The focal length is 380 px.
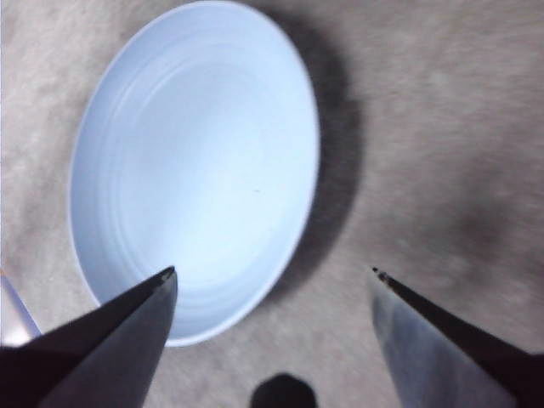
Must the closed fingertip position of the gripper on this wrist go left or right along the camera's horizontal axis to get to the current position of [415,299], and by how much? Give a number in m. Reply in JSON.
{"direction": "right", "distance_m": 0.038}

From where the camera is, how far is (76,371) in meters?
0.07

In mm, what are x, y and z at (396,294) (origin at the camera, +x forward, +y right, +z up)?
(111, 34, -27)

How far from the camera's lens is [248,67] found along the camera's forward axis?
8.97 inches

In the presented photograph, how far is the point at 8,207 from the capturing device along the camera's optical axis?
377 millimetres

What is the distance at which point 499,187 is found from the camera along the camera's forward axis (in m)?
0.15

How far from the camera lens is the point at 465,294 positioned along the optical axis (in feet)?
0.51

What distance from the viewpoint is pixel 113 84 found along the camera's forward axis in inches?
10.78

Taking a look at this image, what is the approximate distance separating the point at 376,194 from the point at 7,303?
368 millimetres

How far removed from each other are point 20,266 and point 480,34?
39.3cm

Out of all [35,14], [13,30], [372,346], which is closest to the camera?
[372,346]

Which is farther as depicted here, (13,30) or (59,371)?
(13,30)

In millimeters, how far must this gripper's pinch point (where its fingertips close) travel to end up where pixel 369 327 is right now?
66

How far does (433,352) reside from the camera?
3.64 inches

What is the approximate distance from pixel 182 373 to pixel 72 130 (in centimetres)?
22.8

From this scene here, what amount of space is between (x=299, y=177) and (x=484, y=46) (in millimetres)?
99

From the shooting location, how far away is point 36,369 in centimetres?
6.3

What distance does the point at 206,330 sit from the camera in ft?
0.63

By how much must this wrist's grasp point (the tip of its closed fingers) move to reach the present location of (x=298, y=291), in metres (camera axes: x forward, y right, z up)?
(0.063, 0.010, -0.020)

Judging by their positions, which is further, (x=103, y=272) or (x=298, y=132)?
(x=103, y=272)

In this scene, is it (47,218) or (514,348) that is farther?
(47,218)

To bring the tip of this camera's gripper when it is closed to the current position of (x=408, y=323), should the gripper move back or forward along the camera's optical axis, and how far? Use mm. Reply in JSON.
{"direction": "back", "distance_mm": 30}

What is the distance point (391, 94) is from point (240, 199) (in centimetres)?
9.8

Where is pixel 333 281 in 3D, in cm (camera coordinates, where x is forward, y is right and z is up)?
(18.7, 2.7, -3.9)

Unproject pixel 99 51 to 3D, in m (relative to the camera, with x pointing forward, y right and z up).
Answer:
(0.327, -0.152, 0.128)

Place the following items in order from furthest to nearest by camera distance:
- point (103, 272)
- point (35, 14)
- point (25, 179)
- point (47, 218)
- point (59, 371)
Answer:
point (35, 14) → point (25, 179) → point (47, 218) → point (103, 272) → point (59, 371)

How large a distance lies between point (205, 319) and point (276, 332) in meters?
0.04
